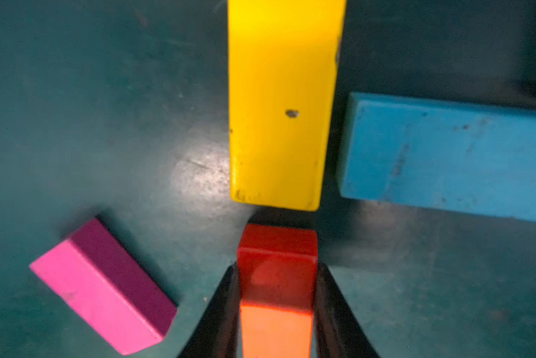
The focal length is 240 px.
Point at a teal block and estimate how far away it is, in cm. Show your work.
Position in the image: (474, 161)
Endpoints: (471, 214), (485, 105)
Size in pixels = sqrt((485 - 471)^2 + (214 - 105)^2) = 110 px
True size: about 3.1 cm
Distance = focal length * true size / size in pixels = 240 * 3.1 / 110 = 6.8 cm
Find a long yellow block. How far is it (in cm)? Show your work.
Position in the image: (282, 78)
Endpoints: (229, 80), (335, 80)
Size in pixels = 335 - 229 = 106 px
True size: about 3.1 cm
Distance = focal length * true size / size in pixels = 240 * 3.1 / 106 = 7.0 cm
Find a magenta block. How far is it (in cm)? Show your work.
Position in the image: (99, 289)
Endpoints: (62, 241), (154, 344)
Size in pixels = sqrt((154 - 62)^2 + (344 - 241)^2) = 138 px
True size: about 5.9 cm
Distance = focal length * true size / size in pixels = 240 * 5.9 / 138 = 10.3 cm
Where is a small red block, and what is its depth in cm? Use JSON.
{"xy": [277, 278], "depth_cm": 8.8}
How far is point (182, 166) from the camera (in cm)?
9.5
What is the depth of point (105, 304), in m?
0.104
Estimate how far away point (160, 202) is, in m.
0.102
